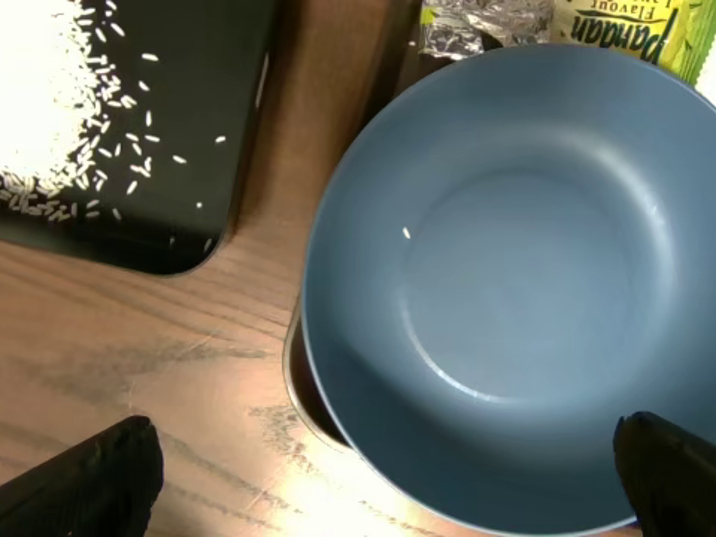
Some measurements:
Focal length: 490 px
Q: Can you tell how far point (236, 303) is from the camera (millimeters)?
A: about 245 mm
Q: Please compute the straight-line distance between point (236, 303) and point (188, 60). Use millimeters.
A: about 120 mm
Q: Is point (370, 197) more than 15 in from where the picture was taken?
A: no
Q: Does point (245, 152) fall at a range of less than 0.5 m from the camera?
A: yes
